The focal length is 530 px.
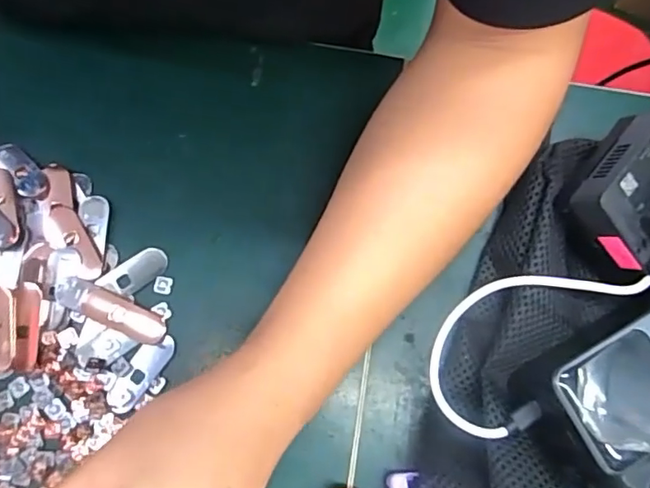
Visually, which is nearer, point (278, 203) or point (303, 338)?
point (303, 338)

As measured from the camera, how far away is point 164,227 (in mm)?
330

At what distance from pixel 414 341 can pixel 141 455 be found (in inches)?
6.52

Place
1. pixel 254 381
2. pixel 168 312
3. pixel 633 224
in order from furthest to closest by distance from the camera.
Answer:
pixel 168 312
pixel 633 224
pixel 254 381

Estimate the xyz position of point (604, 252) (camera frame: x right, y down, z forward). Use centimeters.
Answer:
(15.9, 0.5, 30.3)

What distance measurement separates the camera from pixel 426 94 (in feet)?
0.905

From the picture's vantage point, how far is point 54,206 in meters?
0.322

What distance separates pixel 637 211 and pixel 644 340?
0.069m

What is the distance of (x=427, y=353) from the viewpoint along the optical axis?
31.7cm

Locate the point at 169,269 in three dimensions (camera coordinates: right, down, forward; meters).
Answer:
(-0.096, 0.015, 0.322)

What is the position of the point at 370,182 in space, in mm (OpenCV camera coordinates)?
(24, -32, 274)

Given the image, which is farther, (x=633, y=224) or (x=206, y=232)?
(x=206, y=232)

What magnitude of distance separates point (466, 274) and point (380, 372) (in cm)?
8.2

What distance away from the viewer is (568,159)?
1.117 feet

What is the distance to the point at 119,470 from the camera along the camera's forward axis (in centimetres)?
22.9

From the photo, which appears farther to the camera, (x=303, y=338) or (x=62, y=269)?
(x=62, y=269)

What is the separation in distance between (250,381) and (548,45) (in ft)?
0.731

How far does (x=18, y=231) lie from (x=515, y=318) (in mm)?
296

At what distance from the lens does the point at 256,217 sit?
33.3 cm

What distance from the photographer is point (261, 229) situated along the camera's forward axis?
1.083 feet

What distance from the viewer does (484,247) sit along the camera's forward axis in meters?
0.328

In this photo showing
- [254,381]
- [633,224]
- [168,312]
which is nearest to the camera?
[254,381]

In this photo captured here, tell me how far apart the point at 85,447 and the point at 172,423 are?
9.4cm
